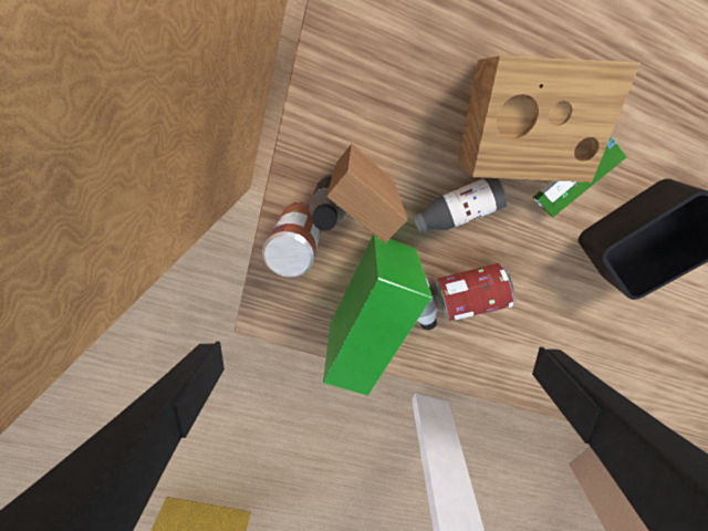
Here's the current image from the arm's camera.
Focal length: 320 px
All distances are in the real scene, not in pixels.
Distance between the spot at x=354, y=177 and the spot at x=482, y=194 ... 21.6 centimetres
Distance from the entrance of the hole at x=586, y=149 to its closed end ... 1.6 centimetres
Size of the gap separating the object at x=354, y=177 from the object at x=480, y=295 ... 16.4 centimetres
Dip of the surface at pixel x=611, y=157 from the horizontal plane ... 0 degrees
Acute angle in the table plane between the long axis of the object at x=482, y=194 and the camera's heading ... 63 degrees
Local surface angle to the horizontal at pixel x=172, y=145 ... 90 degrees
